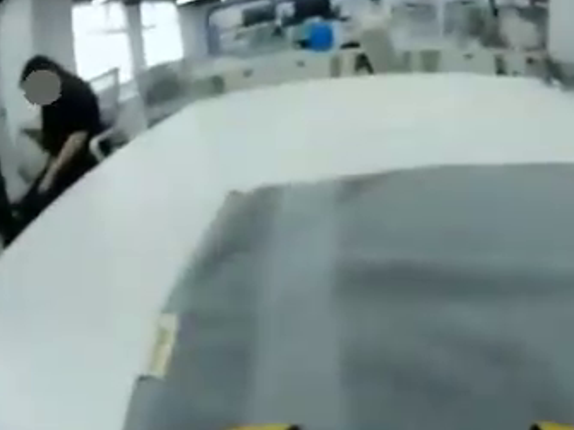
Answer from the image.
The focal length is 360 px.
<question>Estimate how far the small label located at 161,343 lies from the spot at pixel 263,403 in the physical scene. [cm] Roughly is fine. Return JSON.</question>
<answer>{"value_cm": 9}</answer>
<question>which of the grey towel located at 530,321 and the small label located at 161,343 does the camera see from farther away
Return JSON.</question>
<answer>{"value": "small label"}</answer>
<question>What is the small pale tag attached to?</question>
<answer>the left edge of the grey cloth</answer>
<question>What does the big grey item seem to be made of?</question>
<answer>fabric</answer>
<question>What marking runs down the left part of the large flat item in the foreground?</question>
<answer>a lighter grey stripe</answer>
